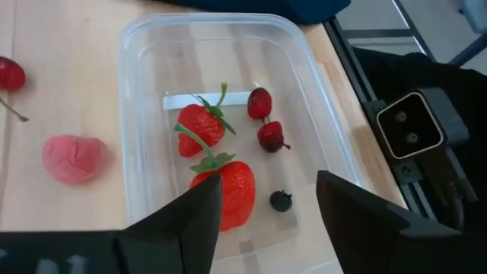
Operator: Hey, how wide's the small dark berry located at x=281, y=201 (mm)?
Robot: About 15 mm, judging by the image.
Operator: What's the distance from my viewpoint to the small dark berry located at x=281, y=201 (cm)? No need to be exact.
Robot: About 17 cm from the camera.
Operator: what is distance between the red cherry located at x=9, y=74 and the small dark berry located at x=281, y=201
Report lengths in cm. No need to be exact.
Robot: Straight line: 20 cm.
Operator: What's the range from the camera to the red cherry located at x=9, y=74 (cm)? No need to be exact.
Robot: It's 16 cm away.
